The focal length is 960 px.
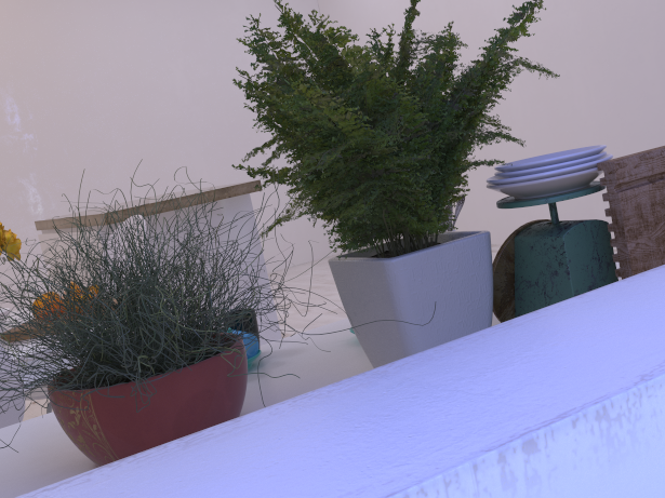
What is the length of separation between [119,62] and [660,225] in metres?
6.50

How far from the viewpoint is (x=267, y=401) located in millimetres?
1299

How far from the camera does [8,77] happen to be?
6.84 m

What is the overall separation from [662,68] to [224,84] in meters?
3.65

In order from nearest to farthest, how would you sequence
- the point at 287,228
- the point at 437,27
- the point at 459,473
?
the point at 459,473 → the point at 437,27 → the point at 287,228

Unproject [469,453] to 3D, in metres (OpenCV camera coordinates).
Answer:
(0.06, 0.09, 0.40)

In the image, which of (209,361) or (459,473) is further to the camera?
(209,361)

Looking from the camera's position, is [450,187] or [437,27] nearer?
[450,187]

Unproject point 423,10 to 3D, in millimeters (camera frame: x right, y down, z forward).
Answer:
(645, -1690, 6783)

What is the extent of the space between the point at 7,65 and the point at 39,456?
6055 mm

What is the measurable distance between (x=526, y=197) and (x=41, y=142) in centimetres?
623

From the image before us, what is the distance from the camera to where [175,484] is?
0.44 m

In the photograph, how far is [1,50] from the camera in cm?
682

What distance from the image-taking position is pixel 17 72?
686 cm

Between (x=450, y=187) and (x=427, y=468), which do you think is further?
(x=450, y=187)

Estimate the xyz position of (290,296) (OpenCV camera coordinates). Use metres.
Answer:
(-0.27, 0.31, 6.32)

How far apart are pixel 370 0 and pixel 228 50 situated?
1182 millimetres

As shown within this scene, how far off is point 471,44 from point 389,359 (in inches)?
216

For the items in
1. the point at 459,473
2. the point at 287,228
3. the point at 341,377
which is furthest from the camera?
the point at 287,228

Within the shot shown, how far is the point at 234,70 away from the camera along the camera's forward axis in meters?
7.64

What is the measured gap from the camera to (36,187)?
6919mm

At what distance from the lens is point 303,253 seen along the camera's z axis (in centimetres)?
792

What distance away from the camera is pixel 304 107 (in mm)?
1020
